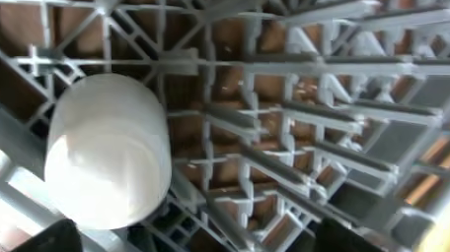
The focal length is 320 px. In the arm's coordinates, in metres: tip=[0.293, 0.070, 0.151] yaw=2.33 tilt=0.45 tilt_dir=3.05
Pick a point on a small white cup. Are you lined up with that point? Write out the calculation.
Small white cup: at (109, 150)
Spot straight below the gripper: (146, 174)
Gap right in the picture ≈ -0.016 m
Gap up in the picture ≈ 0.012 m
Picture right, in the arm's axes = (cos(yaw), sin(yaw)) = (cos(2.33), sin(2.33)) = (-0.688, 0.725)
Picture up, in the arm's axes = (-sin(yaw), cos(yaw)) = (-0.725, -0.688)
Move = gap right * picture right + gap up * picture up = -0.016 * (-0.688, 0.725) + 0.012 * (-0.725, -0.688) = (0.002, -0.020) m
Goal = tip + move = (0.293, 0.070) + (0.002, -0.020) = (0.295, 0.050) m
Length of the move = sqrt(0.002^2 + (-0.020)^2) = 0.02010 m
Lined up (within 0.02 m)? 0.02010 >= 0.02, so no
